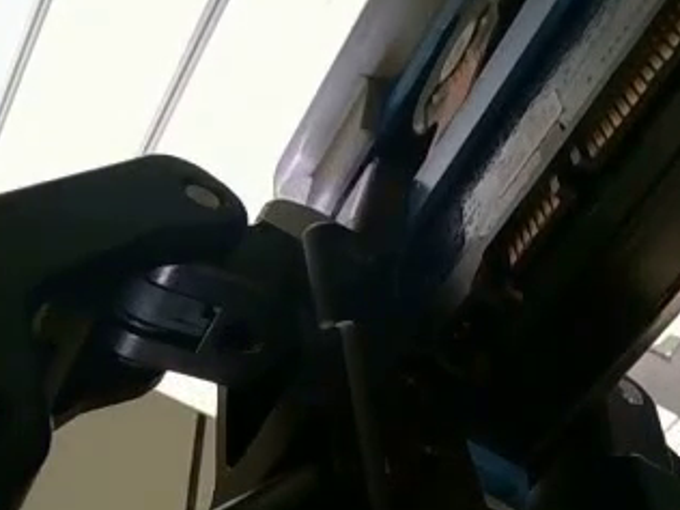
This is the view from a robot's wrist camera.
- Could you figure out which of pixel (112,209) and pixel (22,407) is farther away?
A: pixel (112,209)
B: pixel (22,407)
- A
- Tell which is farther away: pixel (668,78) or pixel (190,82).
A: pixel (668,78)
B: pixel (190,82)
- B
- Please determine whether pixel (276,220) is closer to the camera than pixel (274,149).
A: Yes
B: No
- A
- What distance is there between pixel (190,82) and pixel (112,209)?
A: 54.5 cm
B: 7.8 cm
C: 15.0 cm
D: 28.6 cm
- C
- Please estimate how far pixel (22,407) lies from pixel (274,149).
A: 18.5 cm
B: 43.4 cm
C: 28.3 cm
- A
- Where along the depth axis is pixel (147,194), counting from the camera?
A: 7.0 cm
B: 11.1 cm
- B
